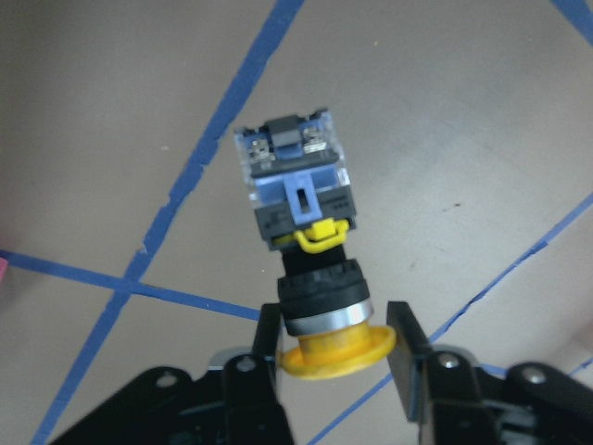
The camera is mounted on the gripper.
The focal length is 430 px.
the point at <491, 58> z distance from camera (cm): 20.4
sensor-to-point at <424, 147> distance (cm): 22.9
closer to viewer the point at <378, 279> vs the point at <445, 379>: point at <445, 379>
